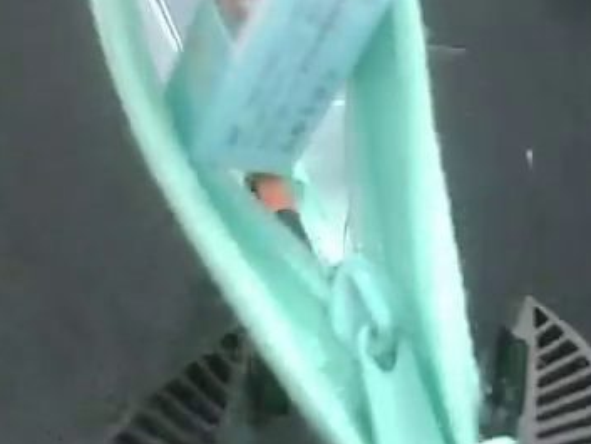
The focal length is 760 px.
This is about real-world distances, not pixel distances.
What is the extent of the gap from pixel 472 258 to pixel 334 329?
0.20m

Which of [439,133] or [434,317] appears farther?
[439,133]

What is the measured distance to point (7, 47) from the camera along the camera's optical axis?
0.34m

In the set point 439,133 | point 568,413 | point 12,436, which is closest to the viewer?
point 568,413

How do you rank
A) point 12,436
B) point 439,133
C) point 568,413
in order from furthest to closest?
point 439,133, point 12,436, point 568,413

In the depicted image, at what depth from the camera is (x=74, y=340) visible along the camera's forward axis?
0.28 metres

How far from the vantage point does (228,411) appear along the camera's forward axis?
106 mm

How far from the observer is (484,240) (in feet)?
1.02

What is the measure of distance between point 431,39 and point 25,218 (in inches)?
8.07

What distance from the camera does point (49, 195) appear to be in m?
0.31

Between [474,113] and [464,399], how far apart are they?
25.9cm

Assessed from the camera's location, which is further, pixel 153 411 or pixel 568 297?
pixel 568 297

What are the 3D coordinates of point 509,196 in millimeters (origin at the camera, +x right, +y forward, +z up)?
(94, 326, 11)

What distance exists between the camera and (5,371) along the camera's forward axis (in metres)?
0.27

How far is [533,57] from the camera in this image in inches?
14.73

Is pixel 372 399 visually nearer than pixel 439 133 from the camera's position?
Yes

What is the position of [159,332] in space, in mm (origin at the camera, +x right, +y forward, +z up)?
(-49, 281, -40)

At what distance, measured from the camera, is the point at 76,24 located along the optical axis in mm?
355

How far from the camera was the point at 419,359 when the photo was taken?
0.380ft

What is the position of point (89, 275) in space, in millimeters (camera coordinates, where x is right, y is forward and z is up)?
(-76, 290, -20)

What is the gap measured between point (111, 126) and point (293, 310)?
22.3cm

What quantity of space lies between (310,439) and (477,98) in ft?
0.60

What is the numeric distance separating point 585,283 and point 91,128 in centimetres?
21.5
